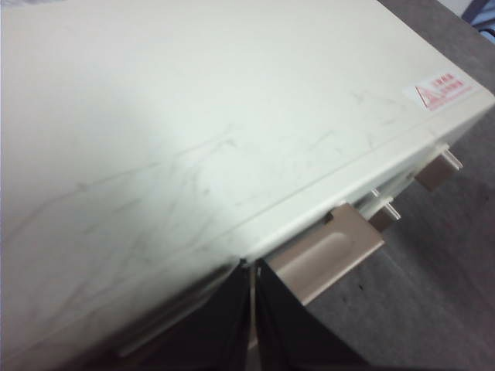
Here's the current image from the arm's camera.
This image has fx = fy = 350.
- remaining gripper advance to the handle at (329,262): 1.6 centimetres
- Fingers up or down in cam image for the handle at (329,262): Down
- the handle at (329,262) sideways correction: 3.3 centimetres right
